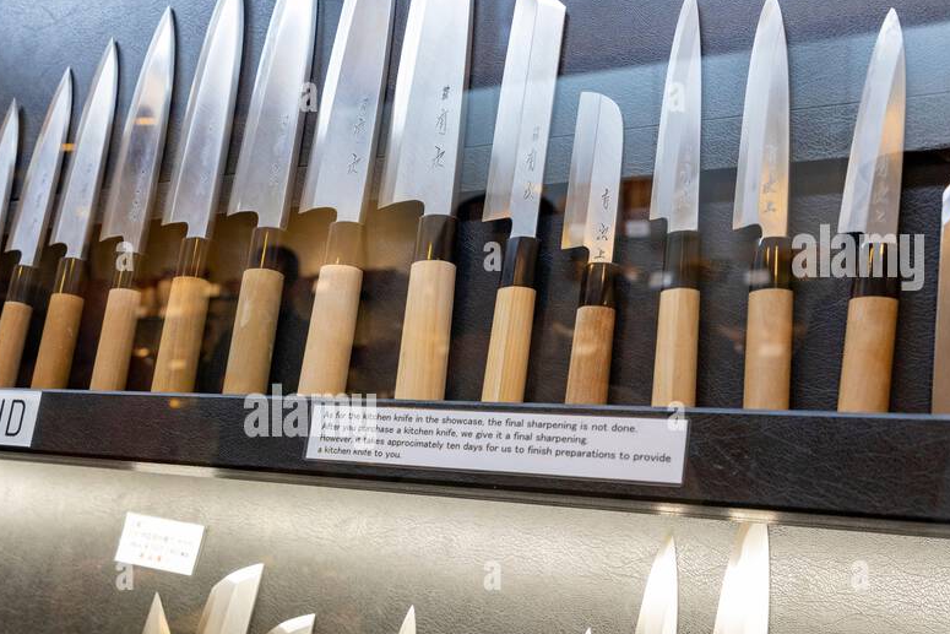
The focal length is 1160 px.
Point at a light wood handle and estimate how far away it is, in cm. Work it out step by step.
Location: (425, 332)
Opposite edges: (417, 401), (435, 259)
Apparent size = √((435 - 417)² + (401 - 259)²) = 143 px
Physical size ≈ 10.6 cm
Depth = focal length · physical size / apparent size = 1160 · 10.6 / 143 = 86.0 cm
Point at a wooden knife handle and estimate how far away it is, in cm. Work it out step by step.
Location: (868, 355)
Opposite edges: (862, 412), (874, 296)
Apparent size = √((874 - 862)² + (412 - 296)²) = 117 px
Physical size ≈ 7.4 cm
Depth = focal length · physical size / apparent size = 1160 · 7.4 / 117 = 73.4 cm
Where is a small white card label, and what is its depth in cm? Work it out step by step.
Location: (503, 440)
Opposite edges: (311, 431), (685, 454)
Apparent size = √((685 - 311)² + (454 - 431)²) = 375 px
Physical size ≈ 23.5 cm
Depth = focal length · physical size / apparent size = 1160 · 23.5 / 375 = 72.7 cm
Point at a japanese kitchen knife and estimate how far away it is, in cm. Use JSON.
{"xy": [272, 169], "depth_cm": 95.8}
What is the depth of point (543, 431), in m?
0.721
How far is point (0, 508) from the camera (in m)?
1.226
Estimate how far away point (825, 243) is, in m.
0.780
